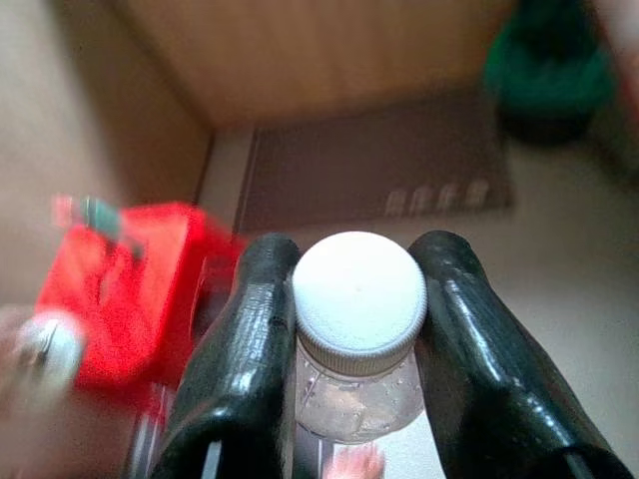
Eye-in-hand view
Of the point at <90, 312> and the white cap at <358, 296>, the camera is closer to the white cap at <358, 296>.
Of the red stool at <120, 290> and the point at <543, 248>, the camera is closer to the red stool at <120, 290>.
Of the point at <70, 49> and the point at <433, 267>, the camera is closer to the point at <433, 267>.
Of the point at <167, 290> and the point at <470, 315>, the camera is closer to the point at <470, 315>.
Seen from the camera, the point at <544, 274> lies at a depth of 88cm.
